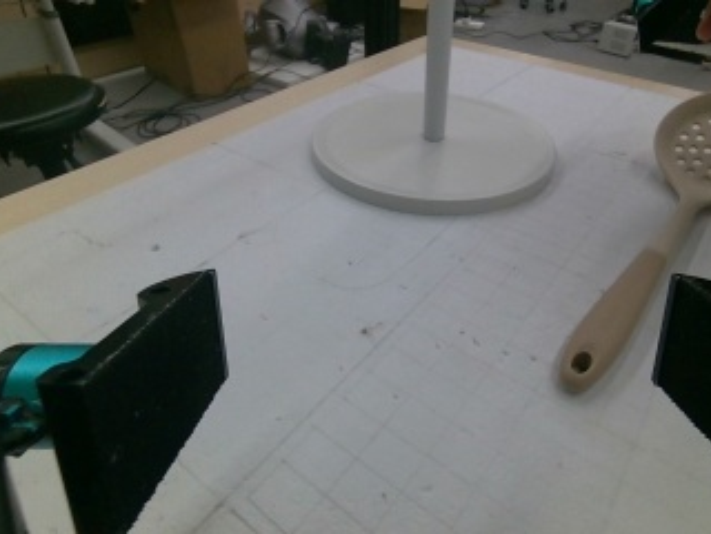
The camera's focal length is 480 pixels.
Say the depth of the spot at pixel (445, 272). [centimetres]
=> 30.1 cm
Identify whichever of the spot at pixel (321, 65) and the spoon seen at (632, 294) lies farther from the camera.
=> The spot at pixel (321, 65)
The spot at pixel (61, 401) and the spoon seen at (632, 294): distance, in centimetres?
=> 27.9 cm
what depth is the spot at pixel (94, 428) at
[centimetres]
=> 5.9 cm
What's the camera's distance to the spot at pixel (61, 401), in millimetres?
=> 57 mm
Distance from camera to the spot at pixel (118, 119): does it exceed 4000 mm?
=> No
